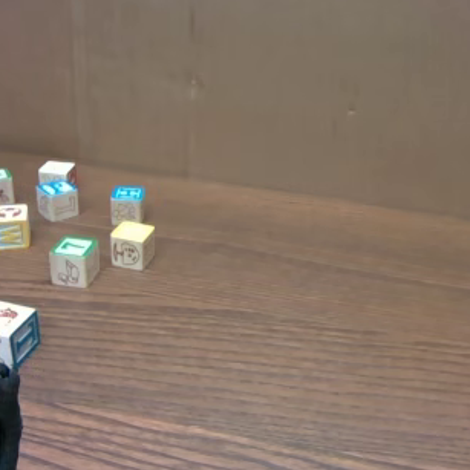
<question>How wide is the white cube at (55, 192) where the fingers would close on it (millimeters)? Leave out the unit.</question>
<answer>38</answer>
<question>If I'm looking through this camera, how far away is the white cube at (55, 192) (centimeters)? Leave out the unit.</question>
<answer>49.7</answer>
